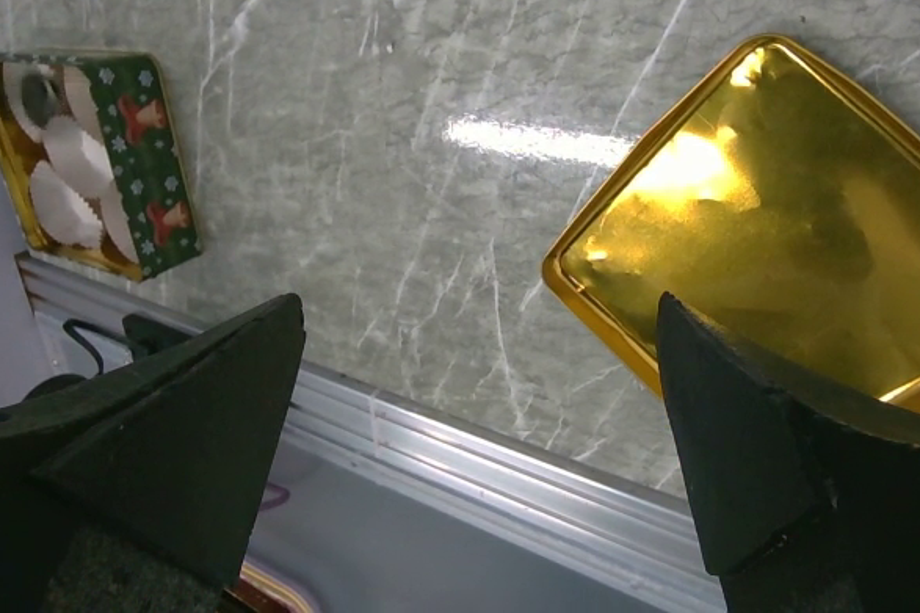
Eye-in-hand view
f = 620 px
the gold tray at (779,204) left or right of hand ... right
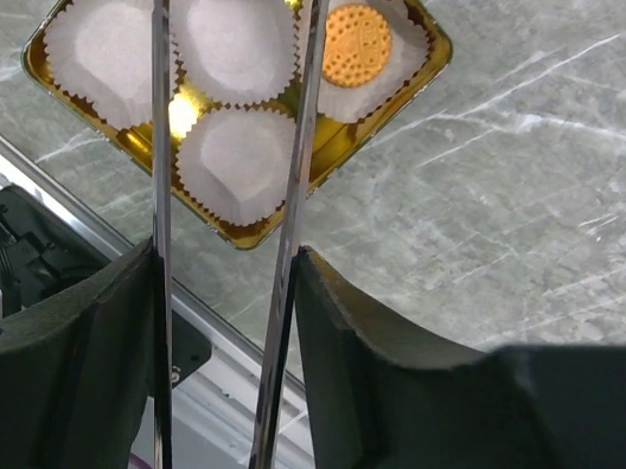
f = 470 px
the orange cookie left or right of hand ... right
